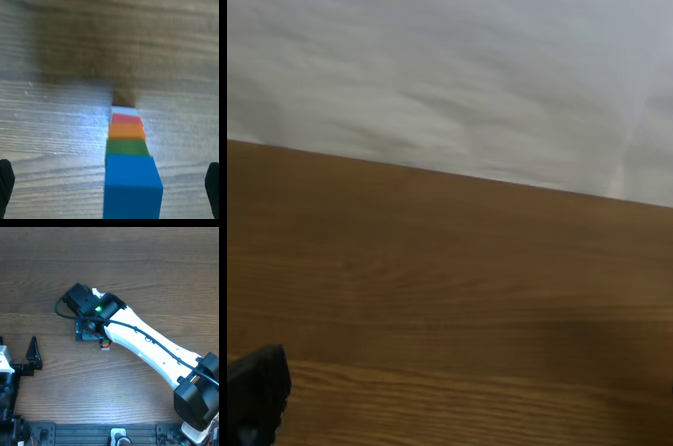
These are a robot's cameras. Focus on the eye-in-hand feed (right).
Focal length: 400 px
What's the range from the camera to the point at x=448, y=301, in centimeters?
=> approx. 38.0 centimetres
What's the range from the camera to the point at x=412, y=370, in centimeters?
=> approx. 30.7 centimetres
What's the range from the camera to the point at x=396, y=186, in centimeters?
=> approx. 57.3 centimetres
